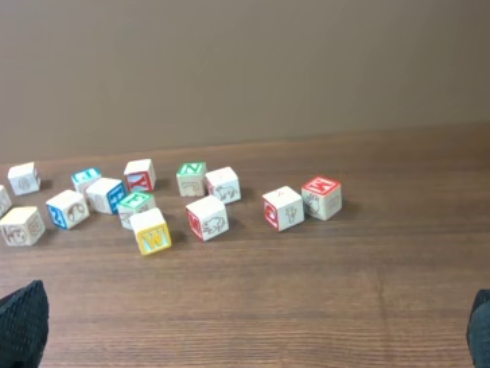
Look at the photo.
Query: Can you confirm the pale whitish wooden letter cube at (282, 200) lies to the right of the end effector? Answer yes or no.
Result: yes
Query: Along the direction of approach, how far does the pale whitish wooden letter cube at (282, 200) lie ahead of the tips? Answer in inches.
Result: 11.9 in
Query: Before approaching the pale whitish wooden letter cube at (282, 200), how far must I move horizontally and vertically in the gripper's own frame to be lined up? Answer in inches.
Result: right 0.8 in, then down 6.1 in
